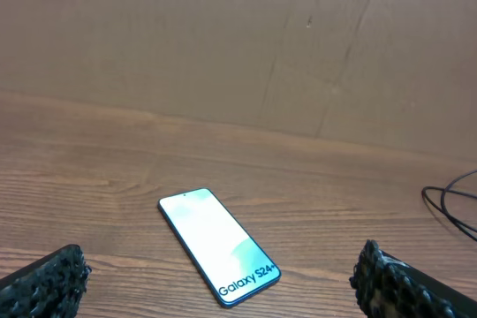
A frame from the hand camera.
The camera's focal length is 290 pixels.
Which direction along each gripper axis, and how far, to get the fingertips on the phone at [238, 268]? right: 0.013m, down: 0.155m, forward: 0.141m
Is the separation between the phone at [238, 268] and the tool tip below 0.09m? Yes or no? no
